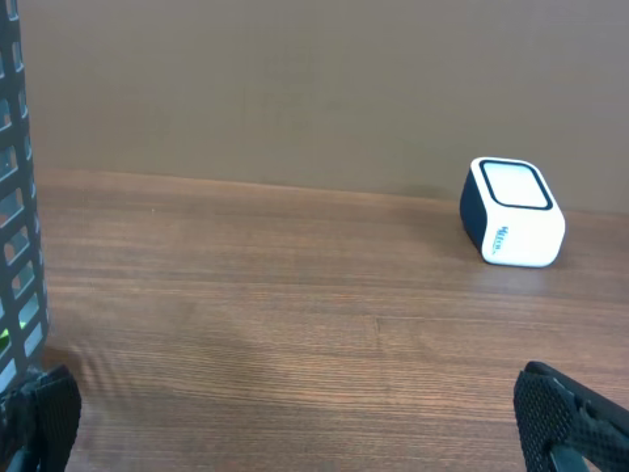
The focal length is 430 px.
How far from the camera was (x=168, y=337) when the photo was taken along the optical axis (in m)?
0.339

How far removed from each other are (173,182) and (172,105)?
0.105 meters

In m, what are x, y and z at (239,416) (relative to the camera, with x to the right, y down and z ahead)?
(-0.051, 0.122, 0.284)

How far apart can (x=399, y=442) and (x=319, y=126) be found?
0.422 meters

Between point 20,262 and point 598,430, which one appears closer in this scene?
point 598,430

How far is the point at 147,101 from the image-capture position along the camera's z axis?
565 millimetres

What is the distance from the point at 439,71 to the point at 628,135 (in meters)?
0.286

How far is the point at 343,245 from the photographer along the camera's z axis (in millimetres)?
494

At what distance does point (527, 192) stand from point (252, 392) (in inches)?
15.17

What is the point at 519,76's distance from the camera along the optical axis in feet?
1.828

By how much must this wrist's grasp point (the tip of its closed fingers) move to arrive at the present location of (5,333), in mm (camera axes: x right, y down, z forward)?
(-166, 20, 131)

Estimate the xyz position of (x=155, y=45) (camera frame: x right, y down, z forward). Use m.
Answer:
(-0.203, -0.242, 0.530)

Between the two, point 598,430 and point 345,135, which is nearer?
point 598,430

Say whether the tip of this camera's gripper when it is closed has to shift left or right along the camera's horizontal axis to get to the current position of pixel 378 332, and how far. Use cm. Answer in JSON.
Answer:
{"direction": "right", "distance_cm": 5.9}

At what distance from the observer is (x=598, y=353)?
1.237 ft

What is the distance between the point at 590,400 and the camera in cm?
7.6

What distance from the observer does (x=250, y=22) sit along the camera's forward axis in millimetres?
520

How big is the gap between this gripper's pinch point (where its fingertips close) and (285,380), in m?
0.233

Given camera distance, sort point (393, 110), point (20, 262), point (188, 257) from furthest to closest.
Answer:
point (393, 110)
point (188, 257)
point (20, 262)

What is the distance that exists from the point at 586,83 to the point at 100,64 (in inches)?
24.95

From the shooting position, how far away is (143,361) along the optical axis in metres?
0.316

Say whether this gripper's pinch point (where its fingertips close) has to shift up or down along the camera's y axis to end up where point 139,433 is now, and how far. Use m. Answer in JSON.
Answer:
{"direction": "down", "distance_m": 0.092}

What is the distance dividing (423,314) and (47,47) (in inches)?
22.00

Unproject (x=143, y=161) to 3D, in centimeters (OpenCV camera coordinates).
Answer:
(-24.9, -10.7, 60.8)

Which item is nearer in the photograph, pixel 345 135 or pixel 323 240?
pixel 323 240

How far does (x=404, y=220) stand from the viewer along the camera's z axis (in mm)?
562

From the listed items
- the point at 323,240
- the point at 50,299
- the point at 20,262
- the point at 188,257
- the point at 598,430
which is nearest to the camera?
the point at 598,430
